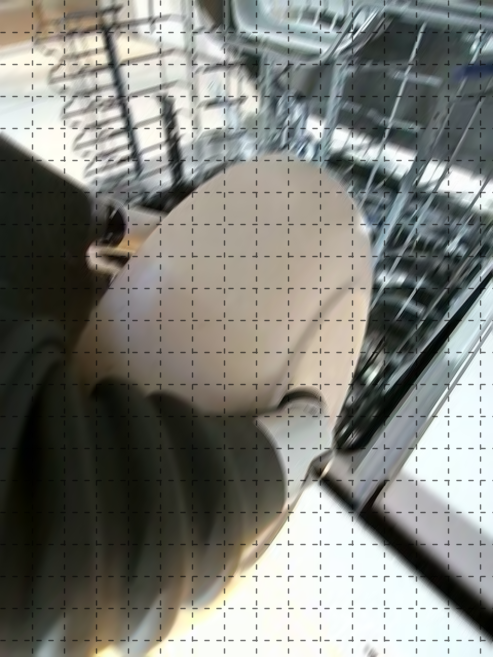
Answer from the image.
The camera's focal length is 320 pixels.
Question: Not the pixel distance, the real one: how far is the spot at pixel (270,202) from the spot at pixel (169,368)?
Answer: 7.0 cm

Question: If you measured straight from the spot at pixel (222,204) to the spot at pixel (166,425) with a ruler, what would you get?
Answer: 7.6 cm

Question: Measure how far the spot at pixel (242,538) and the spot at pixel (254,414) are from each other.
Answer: 3.3 cm

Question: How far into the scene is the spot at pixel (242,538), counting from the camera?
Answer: 7.3 cm

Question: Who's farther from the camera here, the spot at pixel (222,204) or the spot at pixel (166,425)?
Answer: the spot at pixel (222,204)

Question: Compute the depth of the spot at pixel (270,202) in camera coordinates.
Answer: 11.8 cm

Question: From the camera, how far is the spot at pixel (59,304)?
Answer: 7.9 cm

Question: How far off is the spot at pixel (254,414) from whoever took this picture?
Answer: 9.8 cm

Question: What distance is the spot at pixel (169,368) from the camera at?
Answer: 9.5 cm

